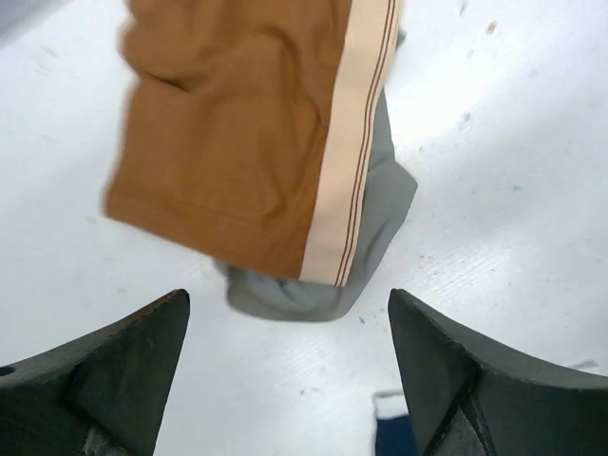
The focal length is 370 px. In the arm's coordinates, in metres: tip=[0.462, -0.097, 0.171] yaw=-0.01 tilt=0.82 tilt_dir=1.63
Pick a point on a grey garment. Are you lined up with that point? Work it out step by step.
Grey garment: at (258, 294)
Spot straight below the gripper: (308, 261)
Gap right in the picture ≈ -0.041 m
Gap up in the picture ≈ -0.029 m
Picture right, in the arm's axes = (cos(yaw), sin(yaw)) = (cos(-0.01), sin(-0.01)) = (1.000, -0.010)
Picture up, in the arm's axes = (-sin(yaw), cos(yaw)) = (0.010, 1.000)
Move = gap right × picture right + gap up × picture up = -0.041 × (1.000, -0.010) + (-0.029) × (0.010, 1.000) = (-0.041, -0.029) m
Target = tip + move = (0.462, -0.097) + (-0.041, -0.029) = (0.421, -0.126) m
Distance to move = √((-0.041)² + (-0.029)²) = 0.050 m
Lined up (within 0.02 m)? 0.050 ≥ 0.02, so no
